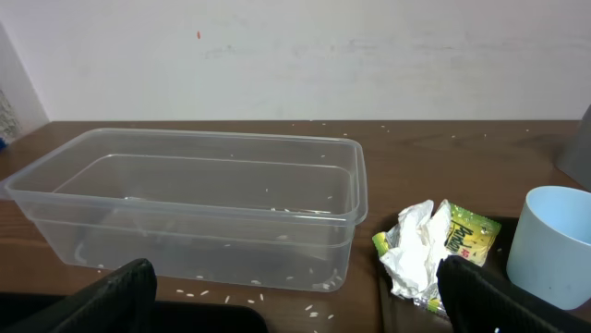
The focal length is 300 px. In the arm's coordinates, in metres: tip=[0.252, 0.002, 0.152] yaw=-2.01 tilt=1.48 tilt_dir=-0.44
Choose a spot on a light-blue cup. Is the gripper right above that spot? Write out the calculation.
Light-blue cup: pixel (548, 264)
Going straight down, the gripper lands: below the image
Gap right in the image ≈ 0.197 m
Gap up in the image ≈ 0.095 m
Image right, in the arm's axes = (cos(yaw), sin(yaw)) = (cos(-2.01), sin(-2.01)) = (-0.425, -0.905)
Image up, in the arm's axes = (-sin(yaw), cos(yaw)) = (0.905, -0.425)
Move = gap right * image right + gap up * image up = 0.197 * (-0.425, -0.905) + 0.095 * (0.905, -0.425) = (0.002, -0.219) m
Goal = tip + move = (0.252, 0.002) + (0.002, -0.219) = (0.254, -0.217) m
Length of the move = sqrt(0.002^2 + (-0.219)^2) = 0.219 m
Lined up (within 0.02 m)? 0.219 >= 0.02, so no
